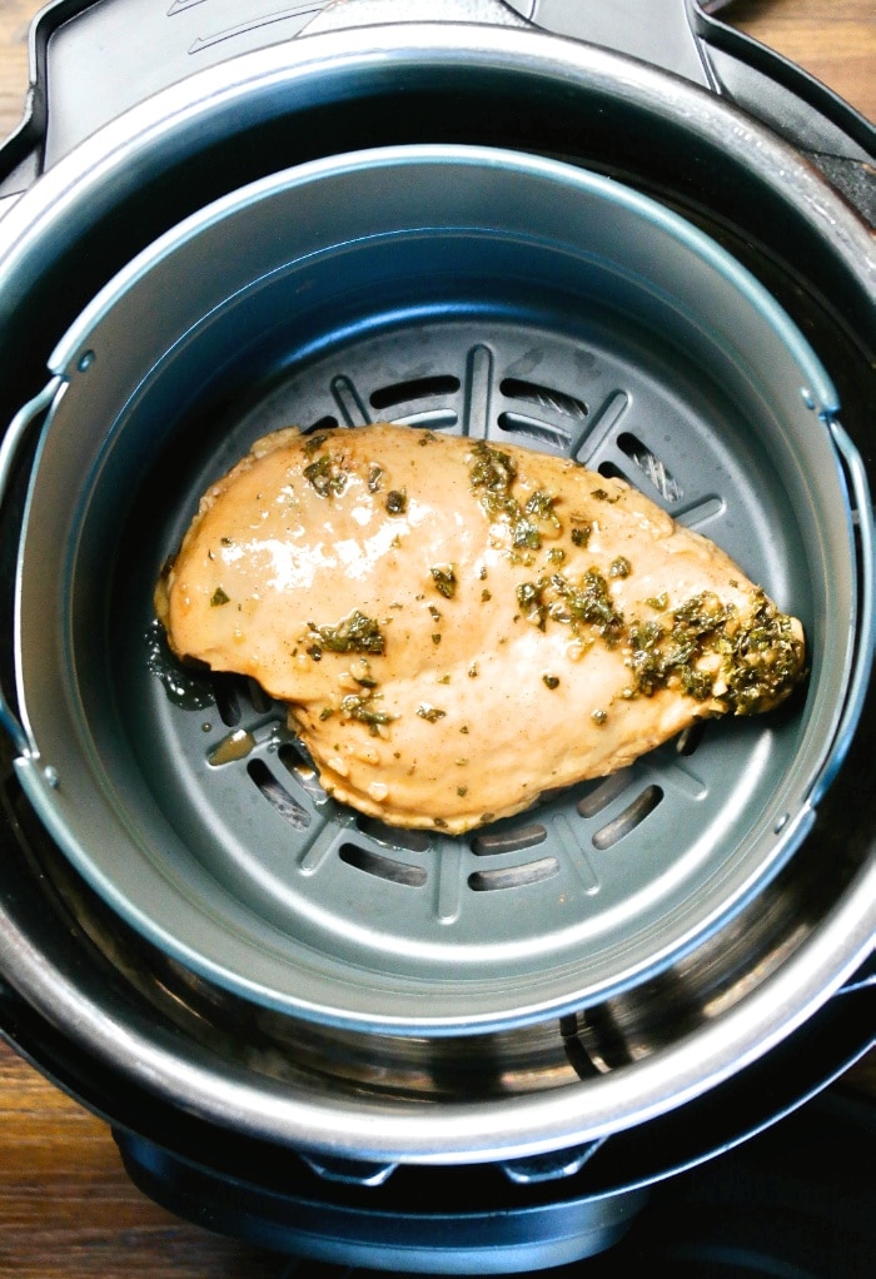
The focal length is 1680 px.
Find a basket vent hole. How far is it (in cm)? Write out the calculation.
Position in the image: (414, 391)
Opposite edges: (369, 399), (459, 382)
Size in the image = sqrt((459 - 369)^2 + (399 - 382)^2) = 92 px
Actual size: about 2.5 cm
Depth = focal length * actual size / size in the image = 1680 * 2.5 / 92 = 45.7 cm
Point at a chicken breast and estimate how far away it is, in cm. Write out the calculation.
Position in the image: (467, 620)
Opposite edges: (165, 568), (800, 676)
Size in the image = sqrt((800 - 165)^2 + (676 - 568)^2) = 644 px
Actual size: about 16.2 cm
Depth = focal length * actual size / size in the image = 1680 * 16.2 / 644 = 42.3 cm
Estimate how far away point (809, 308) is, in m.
0.409
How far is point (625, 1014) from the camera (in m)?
0.419
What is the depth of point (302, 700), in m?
0.428
